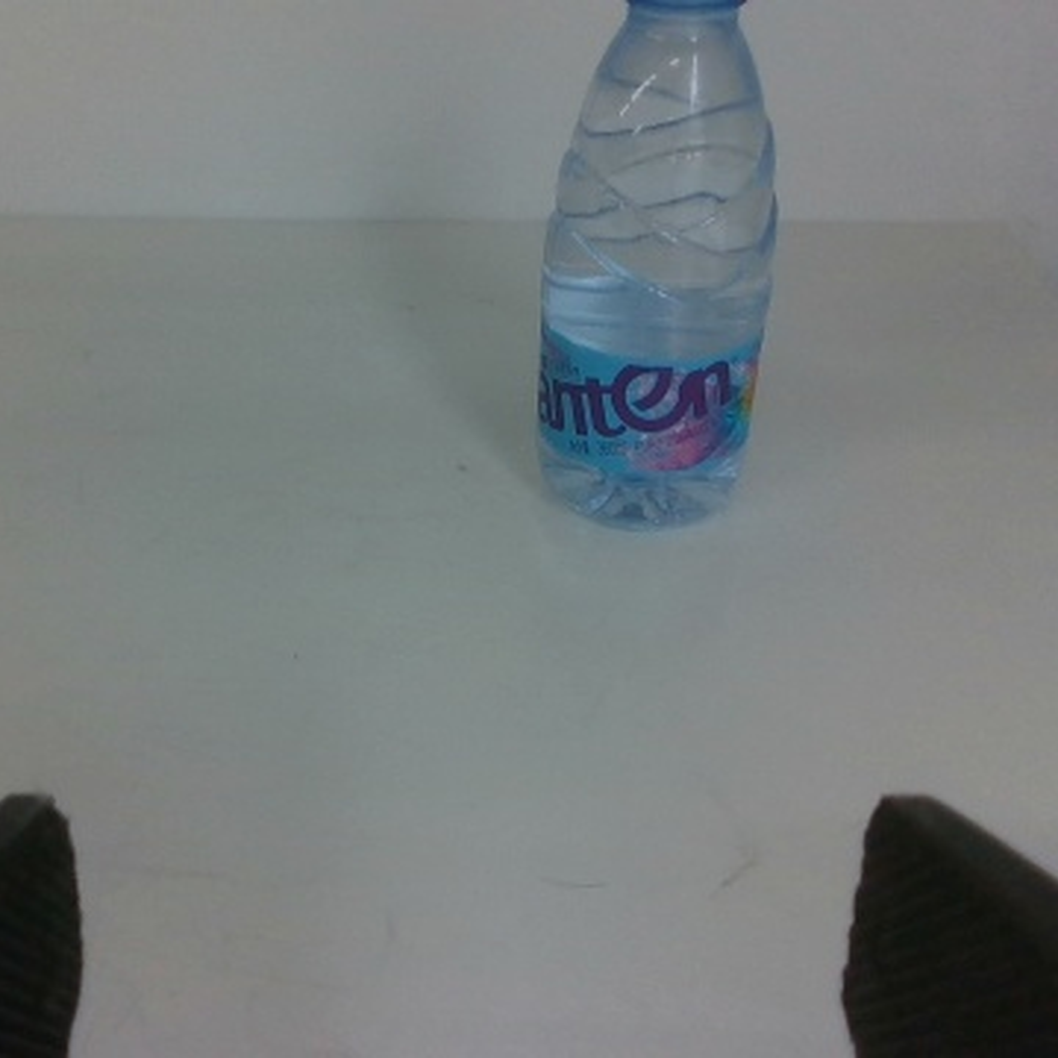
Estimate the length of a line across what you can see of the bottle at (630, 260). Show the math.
Real size ≈ 6.1 cm
Edge pixels: (544, 255), (767, 269)
Apparent size = √((767 − 544)² + (269 − 255)²) = 223 px
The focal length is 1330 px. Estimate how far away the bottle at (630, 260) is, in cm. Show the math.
Distance from the camera = focal length × real size / apparent size = 1330 × 6.1 / 223 = 36.4 cm
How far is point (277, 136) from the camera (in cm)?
60.4
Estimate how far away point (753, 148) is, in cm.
34.9
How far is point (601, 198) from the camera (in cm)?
35.7
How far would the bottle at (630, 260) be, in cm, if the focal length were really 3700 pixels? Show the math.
Distance from the camera = focal length × real size / apparent size = 3700 × 6.1 / 223 = 101.2 cm
